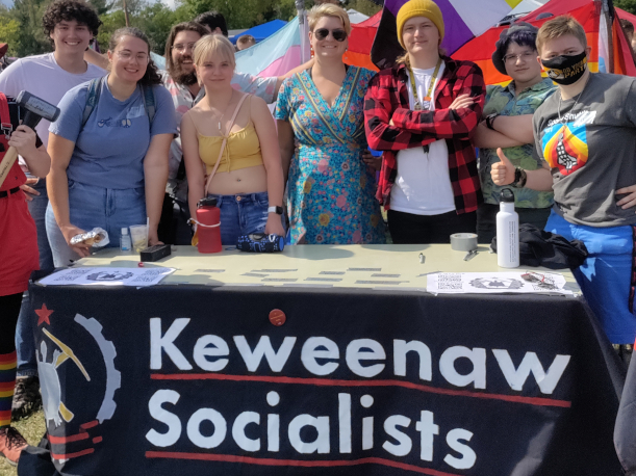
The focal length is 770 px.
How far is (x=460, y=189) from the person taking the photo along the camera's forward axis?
126 inches

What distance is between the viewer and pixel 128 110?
10.3 feet

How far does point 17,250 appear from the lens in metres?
2.85

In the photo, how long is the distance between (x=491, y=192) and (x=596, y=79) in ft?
2.32

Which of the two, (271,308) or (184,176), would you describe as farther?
(184,176)

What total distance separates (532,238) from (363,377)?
76 centimetres

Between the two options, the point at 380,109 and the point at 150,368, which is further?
the point at 380,109

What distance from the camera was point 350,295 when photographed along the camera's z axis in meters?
2.47

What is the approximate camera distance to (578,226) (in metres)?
2.86

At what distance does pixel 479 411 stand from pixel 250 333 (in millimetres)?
769

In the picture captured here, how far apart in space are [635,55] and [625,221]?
343 cm

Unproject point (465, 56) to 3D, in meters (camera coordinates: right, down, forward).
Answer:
(1.17, -1.45, 6.19)

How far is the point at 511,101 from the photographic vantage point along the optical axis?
11.1 feet

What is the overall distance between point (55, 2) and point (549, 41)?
2279mm

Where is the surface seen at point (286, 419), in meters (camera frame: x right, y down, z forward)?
(-0.11, 0.61, 2.58)

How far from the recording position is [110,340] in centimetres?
265

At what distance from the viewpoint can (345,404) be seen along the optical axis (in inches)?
100

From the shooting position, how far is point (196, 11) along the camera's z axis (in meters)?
58.0

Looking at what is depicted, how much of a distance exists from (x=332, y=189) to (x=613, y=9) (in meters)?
1.76

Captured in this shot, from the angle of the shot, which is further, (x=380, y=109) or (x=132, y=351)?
(x=380, y=109)

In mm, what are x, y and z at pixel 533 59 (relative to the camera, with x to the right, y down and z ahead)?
(915, -762, 3336)
